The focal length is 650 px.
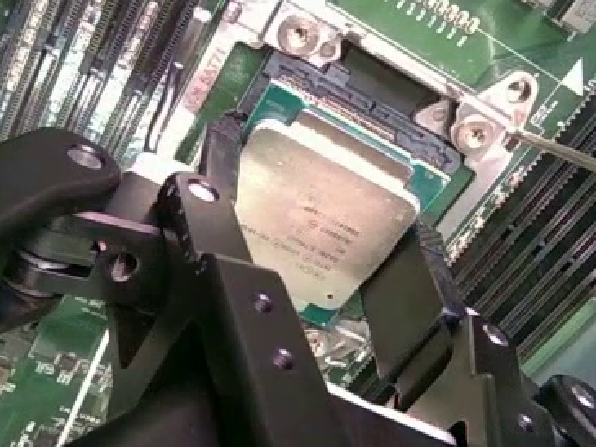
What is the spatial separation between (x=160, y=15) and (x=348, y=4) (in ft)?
0.129

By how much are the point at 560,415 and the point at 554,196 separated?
6.7 centimetres

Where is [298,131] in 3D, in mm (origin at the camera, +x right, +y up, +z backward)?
(0, 20, -141)

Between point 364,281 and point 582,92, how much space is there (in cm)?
6.6

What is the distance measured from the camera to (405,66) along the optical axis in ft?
0.452

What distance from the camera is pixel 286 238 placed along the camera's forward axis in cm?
15.3

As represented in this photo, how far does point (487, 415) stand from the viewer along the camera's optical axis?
9.6 centimetres

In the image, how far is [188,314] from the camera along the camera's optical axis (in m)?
0.091

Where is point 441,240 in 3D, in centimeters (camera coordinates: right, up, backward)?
(3.4, -0.4, -15.5)

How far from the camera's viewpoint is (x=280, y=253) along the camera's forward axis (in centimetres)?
15.6

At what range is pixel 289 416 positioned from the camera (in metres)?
0.071

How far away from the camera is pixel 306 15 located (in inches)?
5.20

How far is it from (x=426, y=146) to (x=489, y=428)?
0.074 m

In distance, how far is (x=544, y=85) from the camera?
0.489 ft

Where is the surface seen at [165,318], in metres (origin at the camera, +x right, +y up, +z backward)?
(-0.020, -0.015, -0.098)

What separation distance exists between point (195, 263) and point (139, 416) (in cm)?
2.9

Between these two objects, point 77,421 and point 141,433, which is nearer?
point 141,433

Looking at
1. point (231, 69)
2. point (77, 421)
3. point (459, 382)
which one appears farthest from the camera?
point (77, 421)

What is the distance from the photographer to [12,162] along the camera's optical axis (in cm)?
9.5

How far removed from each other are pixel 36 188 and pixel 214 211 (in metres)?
0.030

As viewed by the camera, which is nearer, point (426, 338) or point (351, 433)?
point (351, 433)

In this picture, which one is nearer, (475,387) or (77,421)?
(475,387)

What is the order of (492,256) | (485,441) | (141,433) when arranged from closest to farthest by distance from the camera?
(141,433), (485,441), (492,256)
